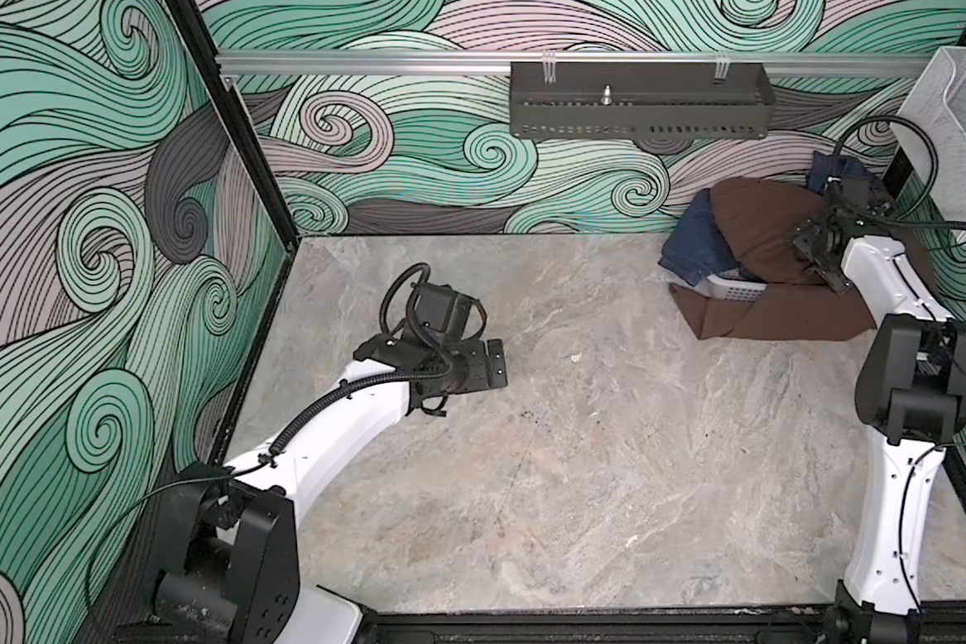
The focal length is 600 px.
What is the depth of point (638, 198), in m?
1.237
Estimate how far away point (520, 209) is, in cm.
124.7
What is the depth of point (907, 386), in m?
0.626
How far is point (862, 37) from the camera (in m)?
0.973
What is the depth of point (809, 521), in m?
0.875
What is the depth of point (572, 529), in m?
0.865
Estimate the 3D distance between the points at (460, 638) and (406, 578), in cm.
10.8
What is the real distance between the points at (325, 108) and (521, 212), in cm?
41.7
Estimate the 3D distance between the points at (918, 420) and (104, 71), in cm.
104.8
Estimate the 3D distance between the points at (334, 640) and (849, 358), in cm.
89.7
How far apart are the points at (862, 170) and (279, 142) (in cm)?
109.5
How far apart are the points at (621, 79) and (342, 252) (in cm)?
64.8
